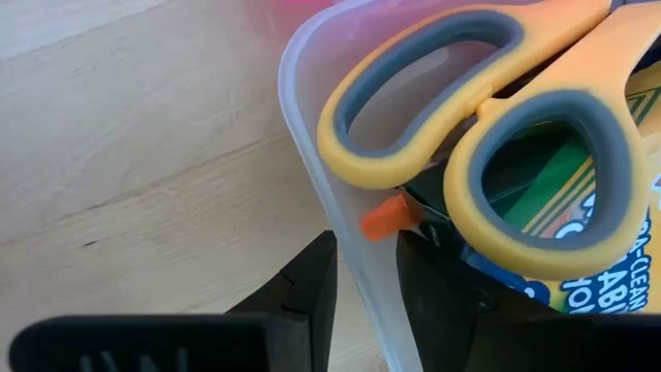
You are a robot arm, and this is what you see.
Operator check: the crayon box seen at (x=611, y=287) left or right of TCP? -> right
